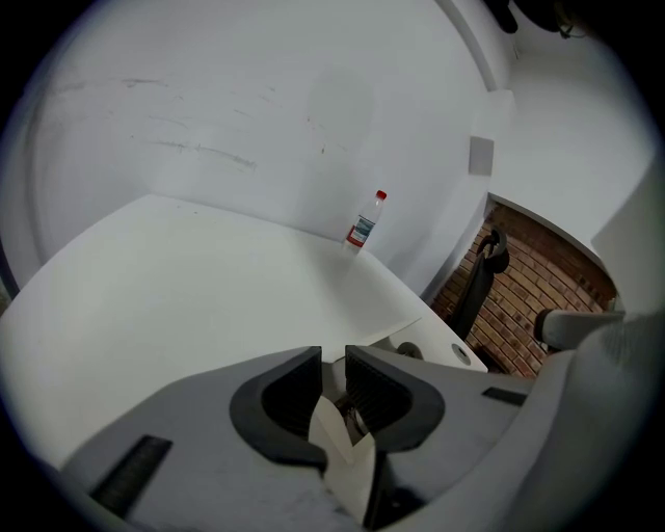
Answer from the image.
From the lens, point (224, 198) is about fourteen inches away.
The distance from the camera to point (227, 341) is five inches.
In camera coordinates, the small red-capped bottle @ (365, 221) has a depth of nineteen inches.
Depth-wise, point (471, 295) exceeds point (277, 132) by five inches.
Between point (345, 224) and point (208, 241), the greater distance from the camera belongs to point (345, 224).
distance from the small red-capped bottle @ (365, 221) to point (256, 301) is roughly sixteen inches
